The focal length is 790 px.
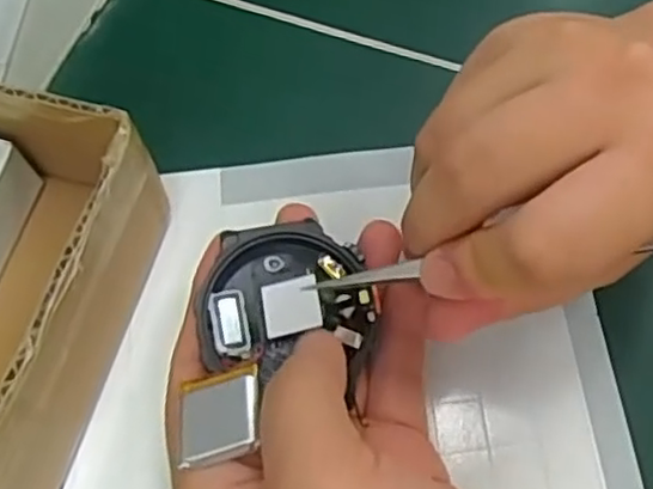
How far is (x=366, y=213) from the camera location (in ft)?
0.892

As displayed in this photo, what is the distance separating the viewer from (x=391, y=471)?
171 millimetres

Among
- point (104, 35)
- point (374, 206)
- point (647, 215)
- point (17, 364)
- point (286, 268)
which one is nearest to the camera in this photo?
point (647, 215)

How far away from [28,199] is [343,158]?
0.338 feet

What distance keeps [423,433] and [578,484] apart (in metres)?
0.050

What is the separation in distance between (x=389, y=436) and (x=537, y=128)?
0.317 ft

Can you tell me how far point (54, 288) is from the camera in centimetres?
20.5

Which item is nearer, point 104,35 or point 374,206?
point 374,206

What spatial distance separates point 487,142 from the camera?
0.587 ft

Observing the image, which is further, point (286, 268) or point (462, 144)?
point (286, 268)

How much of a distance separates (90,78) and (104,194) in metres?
0.099

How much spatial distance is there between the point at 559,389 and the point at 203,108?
0.163 metres

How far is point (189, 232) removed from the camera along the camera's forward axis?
270mm

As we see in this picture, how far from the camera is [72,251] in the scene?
0.684 feet

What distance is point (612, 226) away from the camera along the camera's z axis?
0.554 feet

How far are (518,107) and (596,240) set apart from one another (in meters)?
0.037

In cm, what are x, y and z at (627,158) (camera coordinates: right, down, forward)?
(6.7, -1.9, 16.9)

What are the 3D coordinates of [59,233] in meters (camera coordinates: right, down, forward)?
(-0.086, -0.004, 0.264)

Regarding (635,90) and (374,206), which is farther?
(374,206)

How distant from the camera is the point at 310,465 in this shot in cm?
17.0

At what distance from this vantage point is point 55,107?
227 mm

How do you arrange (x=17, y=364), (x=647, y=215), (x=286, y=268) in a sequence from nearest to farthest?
(x=647, y=215), (x=17, y=364), (x=286, y=268)

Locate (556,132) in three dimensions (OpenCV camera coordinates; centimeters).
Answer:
(5.3, -2.6, 17.5)
